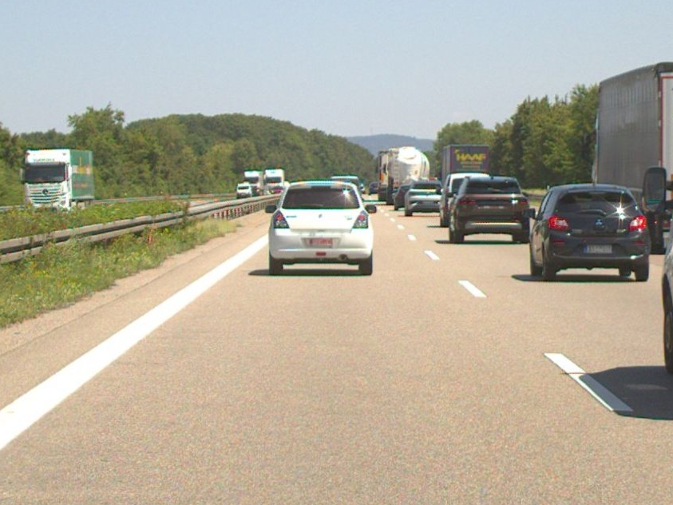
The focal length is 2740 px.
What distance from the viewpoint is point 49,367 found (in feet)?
69.8

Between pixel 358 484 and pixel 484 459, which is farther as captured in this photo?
pixel 484 459

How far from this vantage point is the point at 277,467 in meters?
14.1

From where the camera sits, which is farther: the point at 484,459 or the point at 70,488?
the point at 484,459

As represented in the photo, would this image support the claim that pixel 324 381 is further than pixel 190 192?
No

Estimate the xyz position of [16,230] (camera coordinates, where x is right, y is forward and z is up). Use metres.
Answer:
(-4.06, 34.78, 0.28)

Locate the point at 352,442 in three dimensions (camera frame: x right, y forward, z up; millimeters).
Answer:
(91, 15324, -1055)

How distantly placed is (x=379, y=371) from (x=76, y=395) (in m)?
2.76

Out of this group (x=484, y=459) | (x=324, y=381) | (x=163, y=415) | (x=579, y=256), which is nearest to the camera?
(x=484, y=459)

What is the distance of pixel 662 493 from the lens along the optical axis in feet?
42.2

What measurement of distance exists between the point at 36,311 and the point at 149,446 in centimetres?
1388

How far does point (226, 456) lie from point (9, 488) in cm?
172

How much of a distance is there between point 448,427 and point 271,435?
3.80 feet

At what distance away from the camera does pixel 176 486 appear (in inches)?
521

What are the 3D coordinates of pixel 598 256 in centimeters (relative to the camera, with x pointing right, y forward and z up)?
(390, 4072, -6)

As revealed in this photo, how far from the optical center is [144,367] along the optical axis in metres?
21.3

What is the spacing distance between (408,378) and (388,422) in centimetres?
367

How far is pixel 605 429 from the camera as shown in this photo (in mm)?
16252

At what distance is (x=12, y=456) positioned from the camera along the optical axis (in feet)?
47.7

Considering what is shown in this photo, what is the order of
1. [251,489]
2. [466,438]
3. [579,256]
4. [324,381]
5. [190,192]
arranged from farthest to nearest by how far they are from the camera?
[190,192] > [579,256] > [324,381] > [466,438] > [251,489]

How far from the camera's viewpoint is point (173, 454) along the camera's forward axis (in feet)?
48.1

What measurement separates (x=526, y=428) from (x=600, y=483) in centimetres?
293

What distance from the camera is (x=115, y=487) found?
13.1 m
